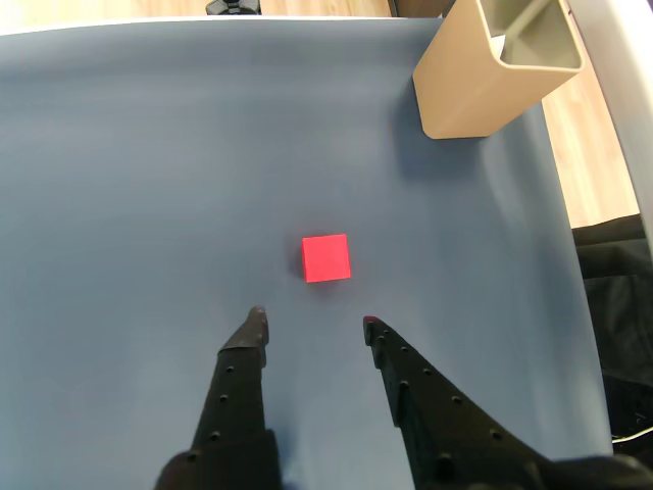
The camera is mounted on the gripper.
(1) How far does the camera sit from the surface at 383,415? Round it. Reply in plain English.
Solution: Roughly 27 centimetres.
(2) does the camera sit more than 10 centimetres from the surface at 308,231
(yes/no)
Solution: Yes
(3) The surface at 308,231 is how far from the surface at 383,415? Round it. Reply in plain English.
Solution: I get 16 centimetres.
